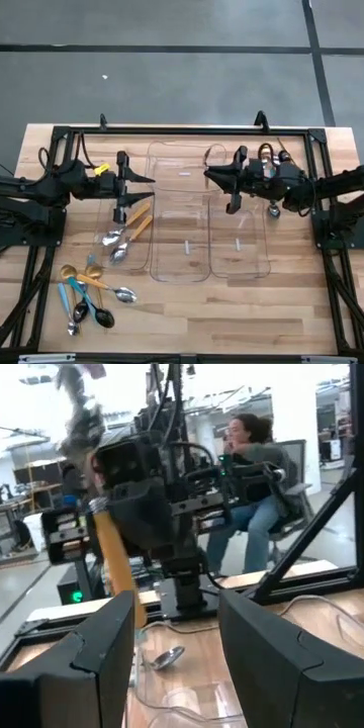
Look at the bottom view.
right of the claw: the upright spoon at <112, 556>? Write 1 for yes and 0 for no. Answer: 0
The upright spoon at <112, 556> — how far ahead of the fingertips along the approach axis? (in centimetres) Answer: about 15.6 cm
